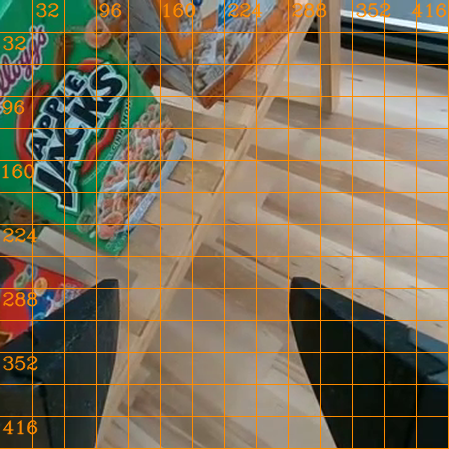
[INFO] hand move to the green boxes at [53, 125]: left by 5.5 centimetres / up by 3.8 centimetres / forward by 5.8 centimetres
